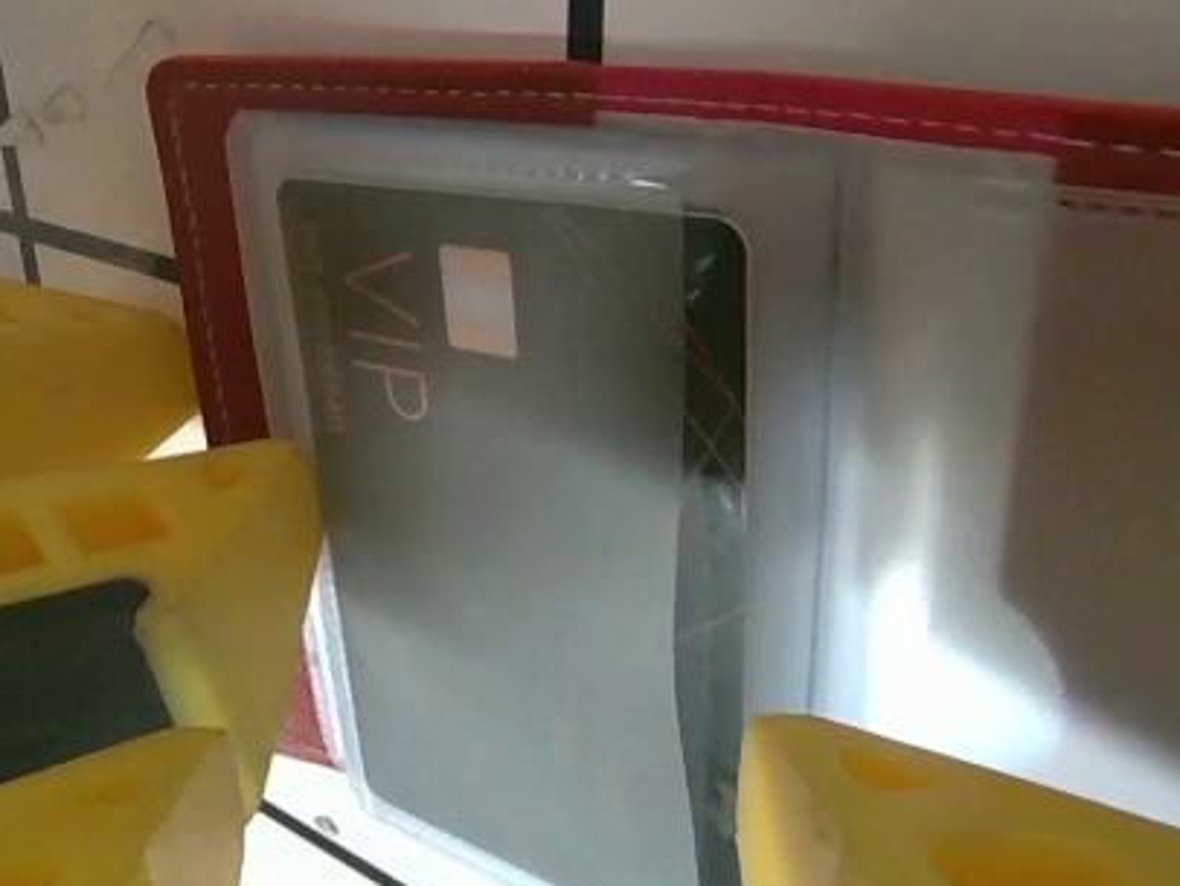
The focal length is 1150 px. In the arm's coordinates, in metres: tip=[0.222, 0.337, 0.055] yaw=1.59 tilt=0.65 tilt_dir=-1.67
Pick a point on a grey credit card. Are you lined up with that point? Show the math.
Grey credit card: at (521, 489)
Spot straight below the gripper: (662, 606)
Gap right in the image: about -0.017 m
Gap up in the image: about 0.009 m
Image right, in the arm's axes = (cos(yaw), sin(yaw)) = (cos(1.59), sin(1.59)) = (-0.019, 1.000)
Image up, in the arm's axes = (-sin(yaw), cos(yaw)) = (-1.000, -0.019)
Move = gap right * image right + gap up * image up = -0.017 * (-0.019, 1.000) + 0.009 * (-1.000, -0.019) = (-0.009, -0.017) m
Goal = tip + move = (0.222, 0.337) + (-0.009, -0.017) = (0.213, 0.320) m
Length of the move = sqrt((-0.009)^2 + (-0.017)^2) = 0.019 m
Lined up (within 0.02 m)? 0.019 < 0.02, so yes
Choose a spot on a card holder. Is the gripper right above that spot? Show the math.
Card holder: at (928, 129)
Spot straight below the gripper: (662, 606)
Gap right in the image: about 0.017 m
Gap up in the image: about 0.049 m
Image right, in the arm's axes = (cos(yaw), sin(yaw)) = (cos(1.59), sin(1.59)) = (-0.019, 1.000)
Image up, in the arm's axes = (-sin(yaw), cos(yaw)) = (-1.000, -0.019)
Move = gap right * image right + gap up * image up = 0.017 * (-0.019, 1.000) + 0.049 * (-1.000, -0.019) = (-0.049, 0.016) m
Goal = tip + move = (0.222, 0.337) + (-0.049, 0.016) = (0.173, 0.353) m
Length of the move = sqrt((-0.049)^2 + 0.016^2) = 0.052 m
Lined up (within 0.02 m)? 0.052 >= 0.02, so no
